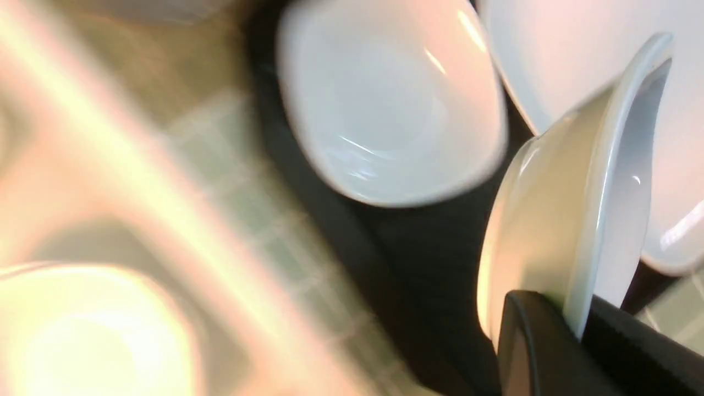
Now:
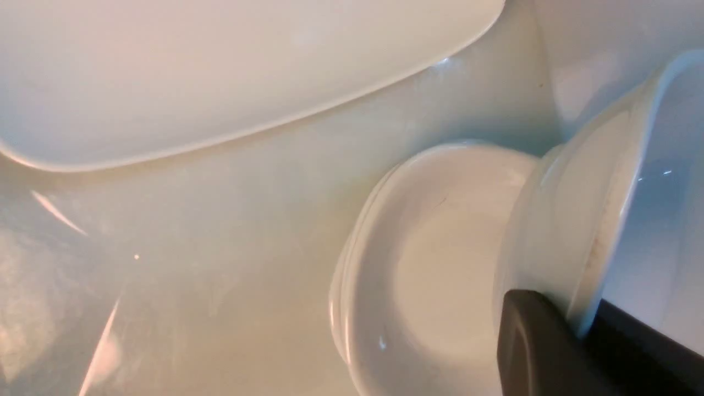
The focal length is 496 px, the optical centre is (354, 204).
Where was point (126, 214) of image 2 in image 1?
out of view
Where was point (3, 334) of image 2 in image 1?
out of view
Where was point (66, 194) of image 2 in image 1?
out of view
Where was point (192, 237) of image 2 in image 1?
out of view
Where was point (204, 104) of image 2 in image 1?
out of view
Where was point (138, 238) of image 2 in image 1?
out of view
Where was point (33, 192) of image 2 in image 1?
out of view
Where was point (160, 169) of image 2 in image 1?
out of view
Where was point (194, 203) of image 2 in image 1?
out of view
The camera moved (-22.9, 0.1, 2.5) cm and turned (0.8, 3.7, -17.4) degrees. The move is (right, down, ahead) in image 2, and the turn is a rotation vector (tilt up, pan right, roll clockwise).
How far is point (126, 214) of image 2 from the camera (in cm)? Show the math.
Same point in image 1: out of view, so can't triangulate
Depth by eye ≈ 22.1 cm
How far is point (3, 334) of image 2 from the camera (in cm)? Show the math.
Same point in image 1: out of view, so can't triangulate
Depth by eye ≈ 20.9 cm
